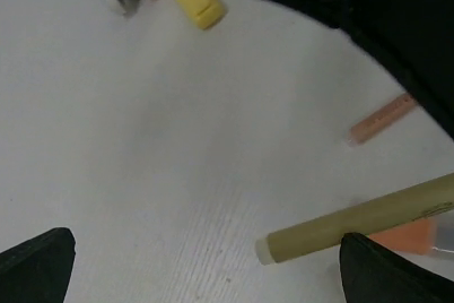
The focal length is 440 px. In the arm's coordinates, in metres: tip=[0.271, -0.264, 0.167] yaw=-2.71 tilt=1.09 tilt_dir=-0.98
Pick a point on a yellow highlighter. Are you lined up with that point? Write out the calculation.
Yellow highlighter: pixel (200, 5)
Spot straight below the gripper: (278, 257)
Error right in the image ~ -0.048 m
Error up in the image ~ 0.176 m
Image right, in the arm's axes = (cos(yaw), sin(yaw)) = (cos(-2.71), sin(-2.71)) = (-0.908, -0.418)
Image up, in the arm's axes = (-sin(yaw), cos(yaw)) = (0.418, -0.908)
Move = error right * image right + error up * image up = -0.048 * (-0.908, -0.418) + 0.176 * (0.418, -0.908) = (0.117, -0.140) m
Goal = tip + move = (0.271, -0.264) + (0.117, -0.140) = (0.388, -0.404) m
Distance to move = sqrt(0.117**2 + (-0.140)**2) = 0.182 m
Lined up (within 0.02 m)? 0.182 >= 0.02, so no
